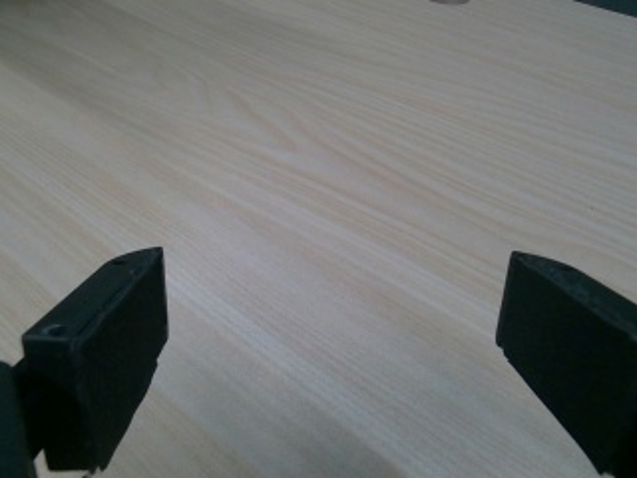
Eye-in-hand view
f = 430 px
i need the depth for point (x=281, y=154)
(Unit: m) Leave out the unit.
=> 0.223
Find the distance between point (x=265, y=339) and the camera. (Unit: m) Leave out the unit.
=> 0.155
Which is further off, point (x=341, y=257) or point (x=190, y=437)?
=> point (x=341, y=257)
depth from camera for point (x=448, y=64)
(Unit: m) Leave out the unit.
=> 0.305
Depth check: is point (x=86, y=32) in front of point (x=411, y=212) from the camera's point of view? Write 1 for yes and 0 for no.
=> 0
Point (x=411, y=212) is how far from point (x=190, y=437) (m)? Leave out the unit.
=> 0.134
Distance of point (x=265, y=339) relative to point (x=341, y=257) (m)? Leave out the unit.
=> 0.049
